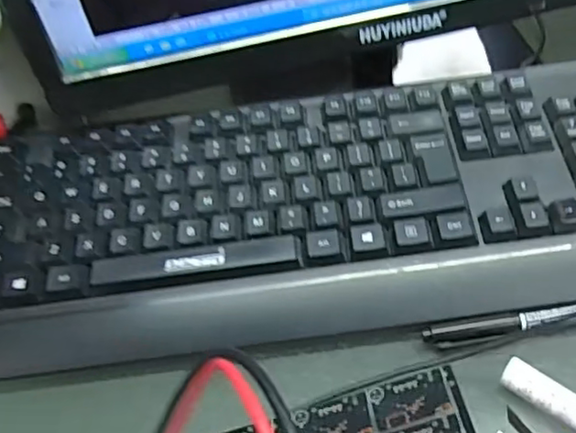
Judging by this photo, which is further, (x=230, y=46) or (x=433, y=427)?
(x=230, y=46)

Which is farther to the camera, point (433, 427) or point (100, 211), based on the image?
point (100, 211)

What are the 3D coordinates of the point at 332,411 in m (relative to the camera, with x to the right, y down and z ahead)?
(0.022, 0.092, 0.298)

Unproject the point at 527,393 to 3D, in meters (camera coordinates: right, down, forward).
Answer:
(0.115, 0.084, 0.291)

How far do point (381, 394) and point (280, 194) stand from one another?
128mm

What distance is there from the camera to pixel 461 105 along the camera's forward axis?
0.38 m

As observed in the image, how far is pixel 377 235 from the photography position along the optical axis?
340mm

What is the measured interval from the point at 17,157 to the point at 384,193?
9.13 inches

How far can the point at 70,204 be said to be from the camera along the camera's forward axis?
37.8cm

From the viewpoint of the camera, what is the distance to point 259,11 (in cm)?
37.2

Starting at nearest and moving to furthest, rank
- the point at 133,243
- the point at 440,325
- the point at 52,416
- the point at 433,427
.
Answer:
the point at 433,427 → the point at 440,325 → the point at 133,243 → the point at 52,416

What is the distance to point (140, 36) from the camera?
0.37 meters

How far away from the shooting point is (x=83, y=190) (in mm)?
384

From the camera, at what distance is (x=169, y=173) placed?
38.2 centimetres

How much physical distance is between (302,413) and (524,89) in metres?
0.24

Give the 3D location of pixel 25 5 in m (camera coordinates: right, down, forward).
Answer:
(-0.143, -0.116, 0.352)

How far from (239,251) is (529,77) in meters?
0.22

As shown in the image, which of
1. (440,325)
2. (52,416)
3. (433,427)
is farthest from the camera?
(52,416)

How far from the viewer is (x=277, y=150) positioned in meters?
0.38

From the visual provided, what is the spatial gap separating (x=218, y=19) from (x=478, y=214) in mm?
191

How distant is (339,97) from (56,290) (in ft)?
0.66

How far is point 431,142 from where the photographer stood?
36.9 cm
